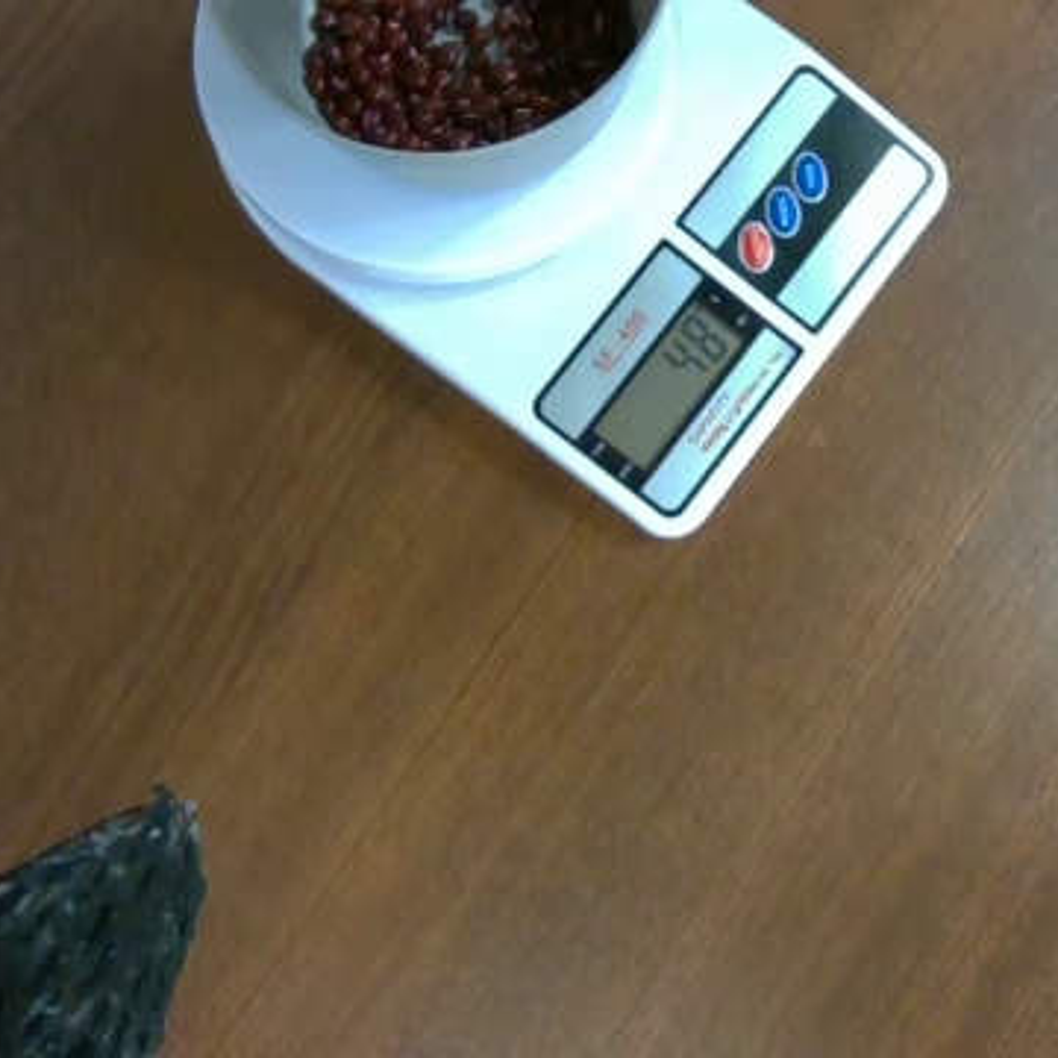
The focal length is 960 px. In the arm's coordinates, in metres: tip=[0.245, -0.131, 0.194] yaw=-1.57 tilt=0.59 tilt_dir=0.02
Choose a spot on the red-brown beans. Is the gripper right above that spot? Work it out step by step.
Red-brown beans: pixel (454, 60)
Where the gripper would land: (667, 724)
Offset right in the picture: about -0.062 m
Offset up in the picture: about 0.187 m
Picture right, in the arm's axes = (cos(yaw), sin(yaw)) = (cos(-1.57), sin(-1.57)) = (0.001, -1.000)
Picture up, in the arm's axes = (-sin(yaw), cos(yaw)) = (1.000, 0.001)
Move = offset right * picture right + offset up * picture up = -0.062 * (0.001, -1.000) + 0.187 * (1.000, 0.001) = (0.187, 0.062) m
Target = tip + move = (0.245, -0.131) + (0.187, 0.062) = (0.432, -0.069) m
Distance to move = sqrt(0.187^2 + 0.062^2) = 0.197 m
Lined up (within 0.02 m)? 0.197 >= 0.02, so no
